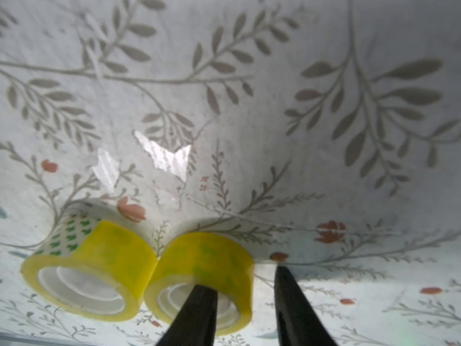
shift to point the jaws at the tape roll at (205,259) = 2 cm to the left and 2 cm up
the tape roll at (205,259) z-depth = 8 cm
